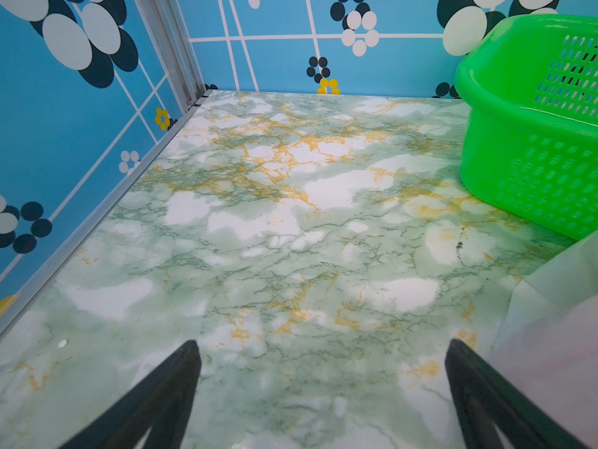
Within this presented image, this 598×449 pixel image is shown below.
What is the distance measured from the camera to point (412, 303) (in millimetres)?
174

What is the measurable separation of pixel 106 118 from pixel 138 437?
365 millimetres

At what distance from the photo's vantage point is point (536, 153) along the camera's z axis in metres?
0.160

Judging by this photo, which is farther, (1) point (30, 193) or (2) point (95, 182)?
(2) point (95, 182)

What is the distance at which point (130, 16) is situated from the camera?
0.334m

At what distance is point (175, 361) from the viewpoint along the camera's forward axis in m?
0.088

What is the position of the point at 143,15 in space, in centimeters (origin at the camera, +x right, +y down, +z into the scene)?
(-21.3, -27.0, 35.0)

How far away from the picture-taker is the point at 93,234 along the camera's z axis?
0.241m

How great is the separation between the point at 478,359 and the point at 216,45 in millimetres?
476

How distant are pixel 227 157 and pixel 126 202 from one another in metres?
0.107

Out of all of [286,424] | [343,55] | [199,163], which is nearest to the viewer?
[286,424]

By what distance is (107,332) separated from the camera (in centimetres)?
18.6

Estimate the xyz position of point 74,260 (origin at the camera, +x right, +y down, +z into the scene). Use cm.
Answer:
(-18.2, 2.7, 22.5)

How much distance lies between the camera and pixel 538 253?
0.188m

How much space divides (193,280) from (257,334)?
67 mm

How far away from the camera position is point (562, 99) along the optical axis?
0.276m

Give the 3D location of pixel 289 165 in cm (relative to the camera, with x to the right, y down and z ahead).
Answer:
(-0.9, -6.3, 27.8)

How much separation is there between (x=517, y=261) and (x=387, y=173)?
132 millimetres

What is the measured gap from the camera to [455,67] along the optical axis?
347 millimetres

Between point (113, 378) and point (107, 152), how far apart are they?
269 millimetres

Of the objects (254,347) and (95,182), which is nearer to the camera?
(254,347)

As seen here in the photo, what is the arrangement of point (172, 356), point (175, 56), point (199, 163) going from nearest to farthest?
point (172, 356)
point (199, 163)
point (175, 56)

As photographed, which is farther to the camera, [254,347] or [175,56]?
[175,56]
